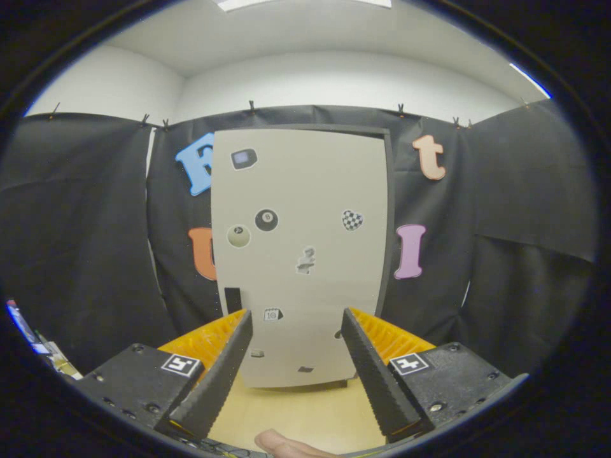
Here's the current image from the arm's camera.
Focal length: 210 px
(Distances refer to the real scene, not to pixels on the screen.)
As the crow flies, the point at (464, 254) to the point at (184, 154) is 168.4 cm.
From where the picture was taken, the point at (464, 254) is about 87.5 cm away.
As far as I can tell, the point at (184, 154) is 92.7 cm from the camera.
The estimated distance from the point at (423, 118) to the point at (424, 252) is 86.5 cm.
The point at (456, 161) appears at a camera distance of 83.9 cm.
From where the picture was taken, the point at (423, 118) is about 85.5 cm away.
